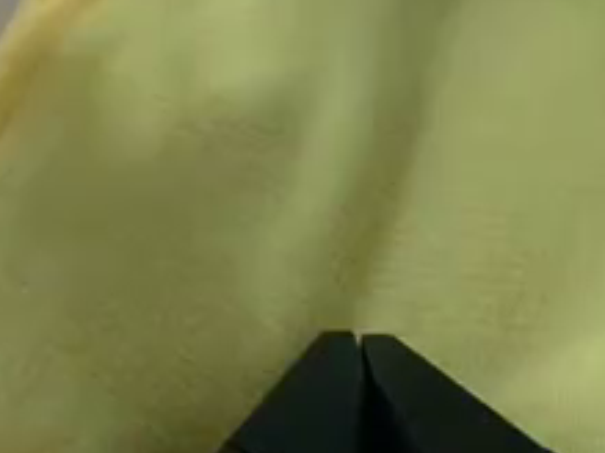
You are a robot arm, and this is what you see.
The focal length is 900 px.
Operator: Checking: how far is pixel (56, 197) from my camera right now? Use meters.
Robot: about 0.118 m
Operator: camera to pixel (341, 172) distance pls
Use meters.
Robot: about 0.126 m
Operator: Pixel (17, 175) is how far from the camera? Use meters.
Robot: about 0.119 m
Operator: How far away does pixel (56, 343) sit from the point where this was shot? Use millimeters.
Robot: about 110 mm
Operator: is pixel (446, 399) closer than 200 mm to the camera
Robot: yep
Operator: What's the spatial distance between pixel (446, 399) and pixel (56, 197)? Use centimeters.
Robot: about 6.1 cm
